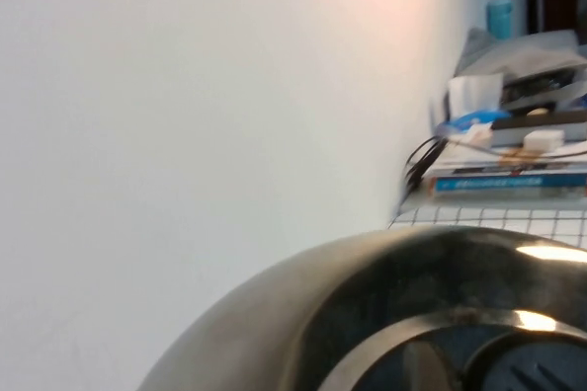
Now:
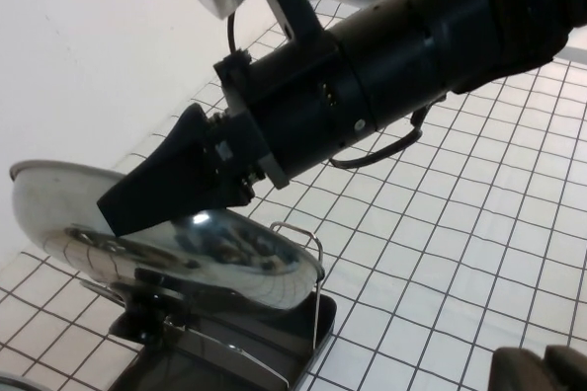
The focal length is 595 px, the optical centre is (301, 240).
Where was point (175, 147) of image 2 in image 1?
moved
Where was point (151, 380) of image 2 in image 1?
out of view
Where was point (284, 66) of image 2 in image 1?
moved
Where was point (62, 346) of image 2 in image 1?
out of view
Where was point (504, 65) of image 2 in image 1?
moved
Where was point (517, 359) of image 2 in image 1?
on the gripper
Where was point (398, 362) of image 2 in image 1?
out of view
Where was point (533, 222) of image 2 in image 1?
out of view
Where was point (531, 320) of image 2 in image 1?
out of view
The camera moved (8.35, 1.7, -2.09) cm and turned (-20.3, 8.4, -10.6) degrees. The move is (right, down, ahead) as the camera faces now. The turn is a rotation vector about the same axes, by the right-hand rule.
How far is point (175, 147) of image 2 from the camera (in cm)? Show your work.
Same point in image 1: it moved, so can't triangulate
Depth by eye ≈ 31.2 cm
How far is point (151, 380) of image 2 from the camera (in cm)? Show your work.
Same point in image 1: out of view, so can't triangulate
Depth by eye ≈ 57.7 cm
